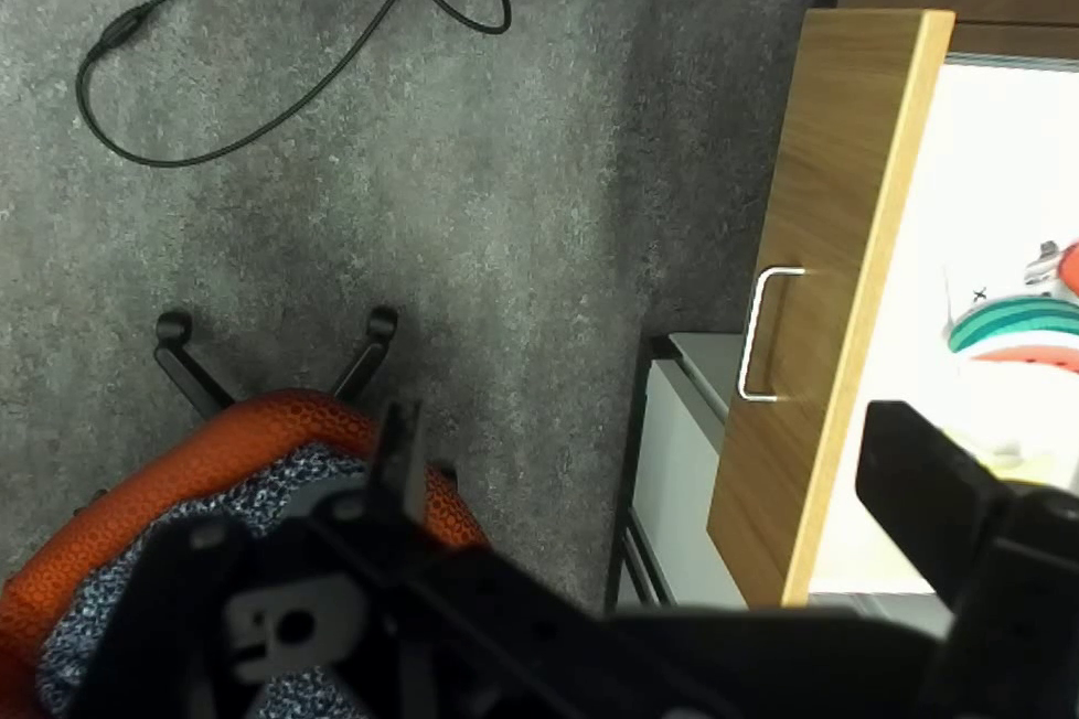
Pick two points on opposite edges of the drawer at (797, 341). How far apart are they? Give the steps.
Real size ≈ 45.2 cm
Edges: (735, 584), (882, 11)
Size in pixels = √((882 - 735)² + (584 - 11)²) = 592 px
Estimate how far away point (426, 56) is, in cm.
126.4
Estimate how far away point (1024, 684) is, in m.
0.075
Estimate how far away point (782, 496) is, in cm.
60.2
